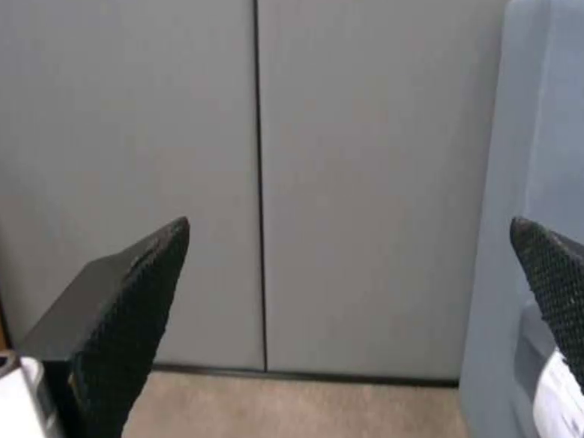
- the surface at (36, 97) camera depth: 65.5 centimeters
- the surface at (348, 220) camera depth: 64.4 centimeters
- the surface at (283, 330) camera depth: 73.7 centimeters
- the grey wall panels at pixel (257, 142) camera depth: 62.7 centimeters
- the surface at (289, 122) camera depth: 60.7 centimeters
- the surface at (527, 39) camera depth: 42.8 centimeters
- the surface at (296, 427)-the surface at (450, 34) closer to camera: The surface at (450, 34)
